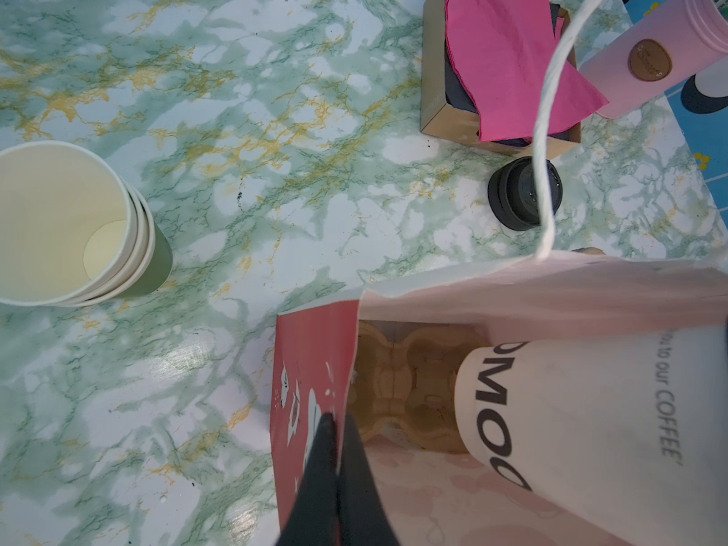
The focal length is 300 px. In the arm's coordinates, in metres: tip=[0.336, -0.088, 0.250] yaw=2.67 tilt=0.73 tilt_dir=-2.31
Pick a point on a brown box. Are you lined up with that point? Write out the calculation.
Brown box: at (450, 123)
Going straight down, the gripper lands at: (310, 401)
Gap right in the image ≈ 0.203 m
Gap up in the image ≈ 0.267 m
Image right, in the arm's axes = (cos(yaw), sin(yaw)) = (cos(2.67), sin(2.67)) = (-0.891, 0.454)
Image up, in the arm's axes = (-sin(yaw), cos(yaw)) = (-0.454, -0.891)
Move = gap right × image right + gap up × image up = 0.203 × (-0.891, 0.454) + 0.267 × (-0.454, -0.891) = (-0.302, -0.146) m
New position = tip + move = (0.336, -0.088) + (-0.302, -0.146) = (0.034, -0.234) m
Distance to move = √((-0.302)² + (-0.146)²) = 0.335 m
Lined up (within 0.02 m)? 0.335 ≥ 0.02, so no
